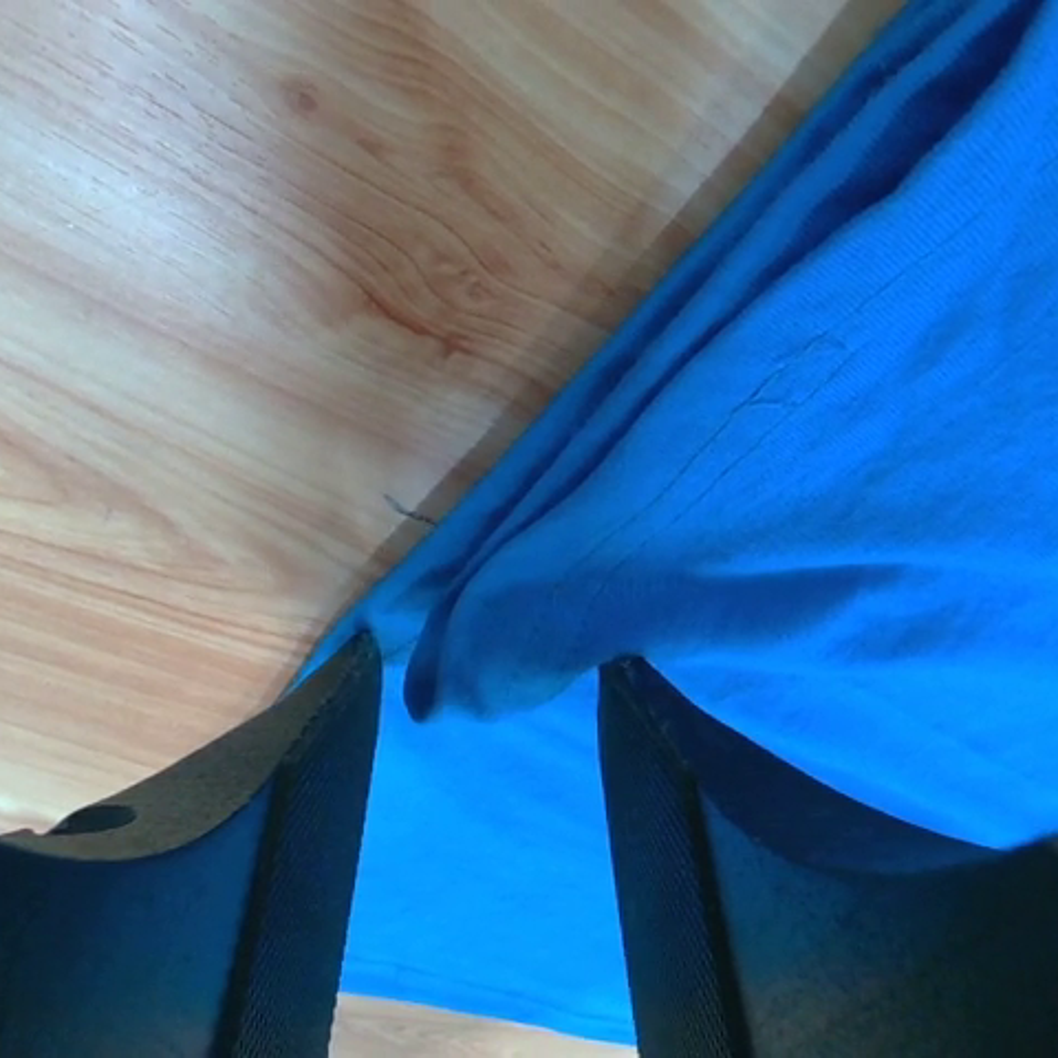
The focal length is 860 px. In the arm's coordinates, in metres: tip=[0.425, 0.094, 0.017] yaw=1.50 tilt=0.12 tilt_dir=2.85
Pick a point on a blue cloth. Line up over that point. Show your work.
Blue cloth: pixel (862, 483)
Where the gripper would land: (486, 653)
Offset right in the image ≈ 0.054 m
Offset up in the image ≈ 0.038 m
Image right, in the arm's axes = (cos(yaw), sin(yaw)) = (cos(1.50), sin(1.50)) = (0.071, 0.997)
Image up, in the arm's axes = (-sin(yaw), cos(yaw)) = (-0.997, 0.071)
Move = offset right × image right + offset up × image up = 0.054 × (0.071, 0.997) + 0.038 × (-0.997, 0.071) = (-0.034, 0.057) m
Target = tip + move = (0.425, 0.094) + (-0.034, 0.057) = (0.391, 0.151) m
Distance to move = √((-0.034)² + 0.057²) = 0.066 m
Lined up to begin with (within 0.02 m)? 0.066 ≥ 0.02, so no
